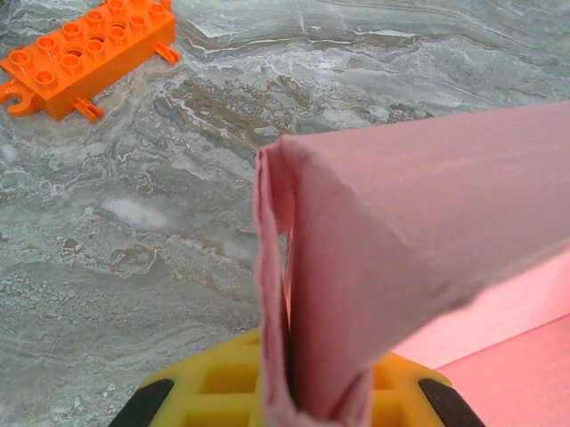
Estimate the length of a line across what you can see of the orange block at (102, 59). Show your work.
True size ≈ 10.9 cm
Opposite edges: (8, 111), (174, 20)
Size in pixels = √((174 − 8)² + (111 − 20)²) = 189 px
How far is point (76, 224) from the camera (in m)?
0.177
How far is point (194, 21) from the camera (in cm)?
24.8
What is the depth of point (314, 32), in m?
0.280
